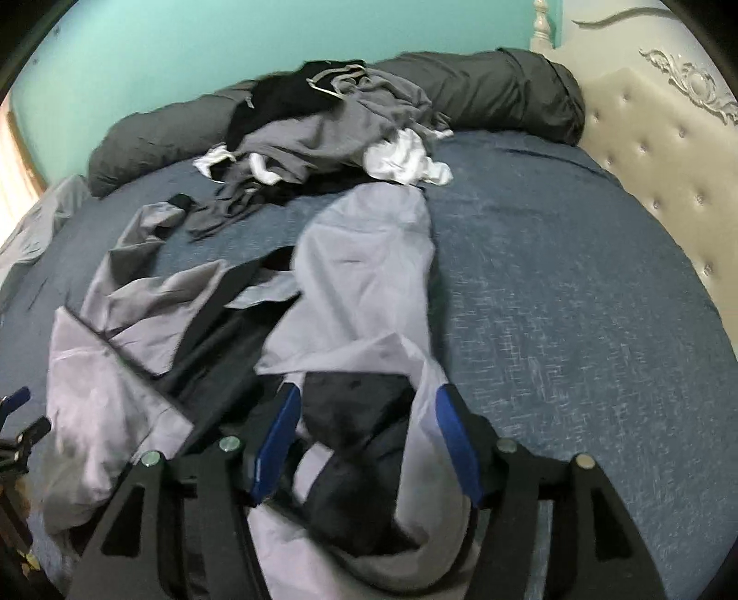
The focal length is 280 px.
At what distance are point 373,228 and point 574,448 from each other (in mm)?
270

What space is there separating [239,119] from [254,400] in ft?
2.240

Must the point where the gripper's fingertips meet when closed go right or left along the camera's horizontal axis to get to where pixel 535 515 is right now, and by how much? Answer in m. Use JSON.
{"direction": "right", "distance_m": 0.037}

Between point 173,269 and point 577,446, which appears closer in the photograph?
point 577,446

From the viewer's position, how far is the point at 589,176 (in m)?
0.400

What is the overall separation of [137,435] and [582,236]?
24.27 inches

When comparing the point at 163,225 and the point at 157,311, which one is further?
the point at 163,225

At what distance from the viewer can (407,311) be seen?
181mm

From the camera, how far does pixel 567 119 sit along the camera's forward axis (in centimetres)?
43.6

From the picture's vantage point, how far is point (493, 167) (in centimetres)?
45.0

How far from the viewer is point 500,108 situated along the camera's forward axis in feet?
1.633

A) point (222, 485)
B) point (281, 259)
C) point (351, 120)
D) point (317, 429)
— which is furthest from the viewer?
point (351, 120)

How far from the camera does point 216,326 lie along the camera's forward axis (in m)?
0.276

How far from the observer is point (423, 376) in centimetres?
12.0

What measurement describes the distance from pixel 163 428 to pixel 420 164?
50.4 cm

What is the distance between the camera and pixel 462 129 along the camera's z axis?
57.7 centimetres

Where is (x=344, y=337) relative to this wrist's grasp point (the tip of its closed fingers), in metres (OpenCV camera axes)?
(-0.016, -0.023, 0.066)

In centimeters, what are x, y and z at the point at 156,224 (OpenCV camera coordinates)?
(-36.7, -16.5, 37.7)

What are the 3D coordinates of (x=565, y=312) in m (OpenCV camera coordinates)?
(0.221, -0.007, 0.262)

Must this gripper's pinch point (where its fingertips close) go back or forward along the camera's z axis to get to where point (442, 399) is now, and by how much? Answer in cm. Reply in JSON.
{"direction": "back", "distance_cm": 2.7}

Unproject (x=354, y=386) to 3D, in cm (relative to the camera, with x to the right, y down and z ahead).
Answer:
(-0.7, 3.7, 15.3)

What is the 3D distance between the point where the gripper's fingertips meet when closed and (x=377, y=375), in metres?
0.023

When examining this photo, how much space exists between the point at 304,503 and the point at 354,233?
0.704 feet

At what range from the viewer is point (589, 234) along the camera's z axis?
0.324m

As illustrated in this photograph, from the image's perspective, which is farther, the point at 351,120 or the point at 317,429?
the point at 351,120

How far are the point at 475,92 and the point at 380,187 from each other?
1.458 ft

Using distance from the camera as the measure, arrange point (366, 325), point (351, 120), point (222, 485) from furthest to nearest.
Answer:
point (351, 120)
point (366, 325)
point (222, 485)
